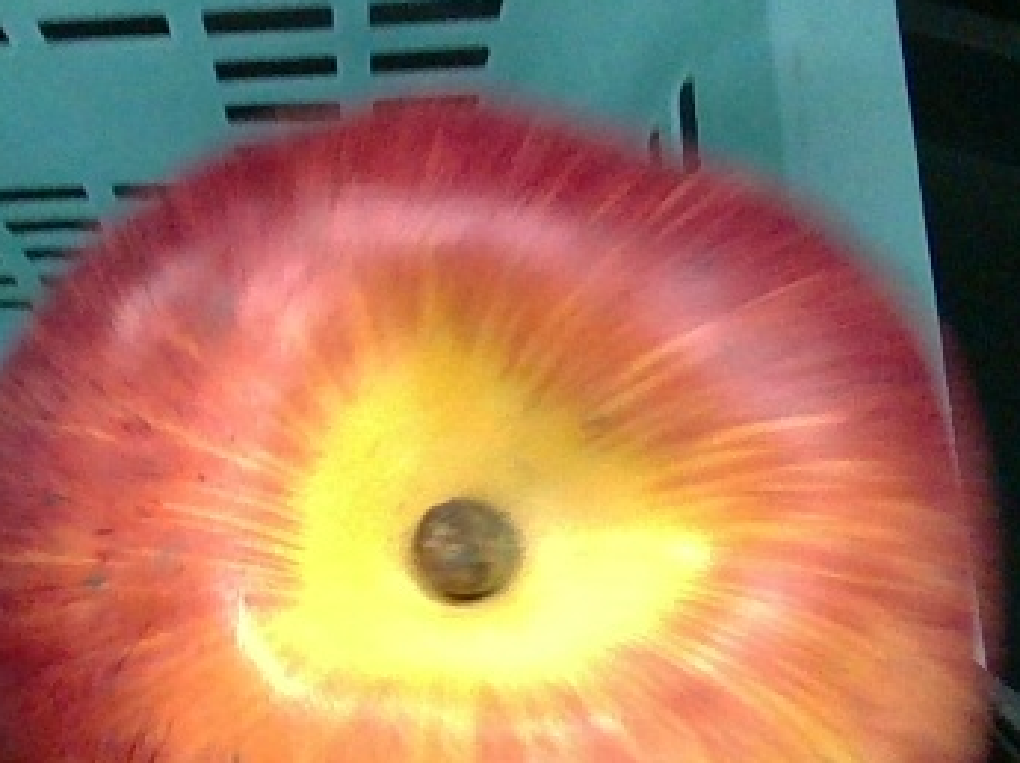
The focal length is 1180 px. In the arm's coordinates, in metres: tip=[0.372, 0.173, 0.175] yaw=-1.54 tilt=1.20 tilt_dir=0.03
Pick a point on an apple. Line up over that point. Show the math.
Apple: at (456, 592)
Spot straight below the gripper: (444, 689)
Offset right in the image ≈ -0.002 m
Offset up in the image ≈ -0.007 m, ignoring height (the point only appears above the landing spot because of the viewpoint)
Image right, in the arm's axes = (cos(yaw), sin(yaw)) = (cos(-1.54), sin(-1.54)) = (0.031, -1.000)
Image up, in the arm's axes = (-sin(yaw), cos(yaw)) = (1.000, 0.031)
Move = offset right × image right + offset up × image up = -0.002 × (0.031, -1.000) + (-0.007) × (1.000, 0.031) = (-0.007, 0.002) m
Target = tip + move = (0.372, 0.173) + (-0.007, 0.002) = (0.365, 0.175) m
Distance to move = √((-0.007)² + 0.002²) = 0.007 m
Lined up to begin with (within 0.02 m)? 0.007 < 0.02, so yes
